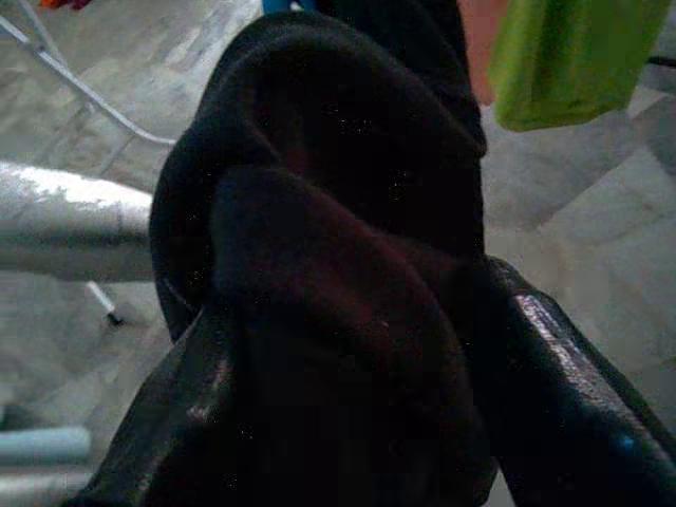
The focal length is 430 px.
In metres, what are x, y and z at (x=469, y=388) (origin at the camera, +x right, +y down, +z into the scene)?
(0.024, 0.025, 0.075)

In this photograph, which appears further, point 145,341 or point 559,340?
point 145,341

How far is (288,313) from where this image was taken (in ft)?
0.205

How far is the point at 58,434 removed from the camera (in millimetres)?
867

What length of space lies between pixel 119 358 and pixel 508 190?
3.071 feet

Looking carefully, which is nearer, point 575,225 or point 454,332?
point 454,332

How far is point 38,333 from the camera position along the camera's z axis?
1.047m

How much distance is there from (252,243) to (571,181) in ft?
3.136

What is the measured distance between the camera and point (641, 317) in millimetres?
735

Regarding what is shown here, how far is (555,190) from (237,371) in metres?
0.940

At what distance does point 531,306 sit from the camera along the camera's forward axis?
0.069m

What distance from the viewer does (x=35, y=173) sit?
0.350 meters

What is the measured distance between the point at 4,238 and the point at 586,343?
0.398 metres

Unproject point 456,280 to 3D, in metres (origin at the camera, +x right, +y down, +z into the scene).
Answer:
(0.025, 0.007, 0.087)

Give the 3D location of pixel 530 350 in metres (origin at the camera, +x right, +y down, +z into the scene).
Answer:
(0.029, 0.016, 0.064)

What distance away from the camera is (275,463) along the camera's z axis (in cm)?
6.6

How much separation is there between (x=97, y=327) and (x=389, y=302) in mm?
1124

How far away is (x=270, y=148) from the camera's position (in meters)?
0.074

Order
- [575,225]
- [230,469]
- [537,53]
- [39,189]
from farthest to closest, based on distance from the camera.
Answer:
[575,225] → [537,53] → [39,189] → [230,469]

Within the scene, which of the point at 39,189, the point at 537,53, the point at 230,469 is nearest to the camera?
the point at 230,469

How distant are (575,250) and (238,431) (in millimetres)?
887

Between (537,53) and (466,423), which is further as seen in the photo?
(537,53)

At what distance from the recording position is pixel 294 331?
0.208 ft
